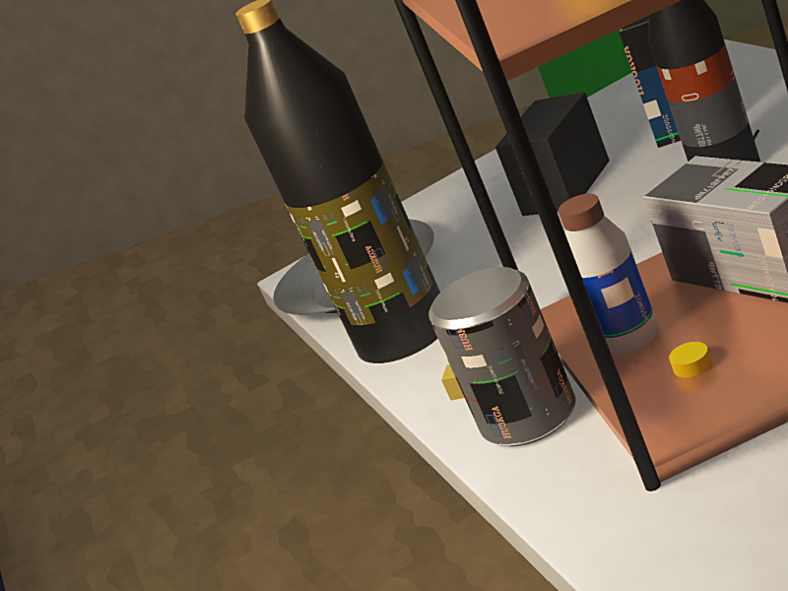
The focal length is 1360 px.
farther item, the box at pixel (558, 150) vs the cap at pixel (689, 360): The box
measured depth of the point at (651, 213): 102.6cm
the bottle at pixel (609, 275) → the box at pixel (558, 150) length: 30.3cm
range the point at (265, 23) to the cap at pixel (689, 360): 41.0cm
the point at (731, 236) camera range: 97.1cm
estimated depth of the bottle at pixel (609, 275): 96.3cm
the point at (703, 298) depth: 101.5cm
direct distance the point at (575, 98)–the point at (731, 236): 35.5cm
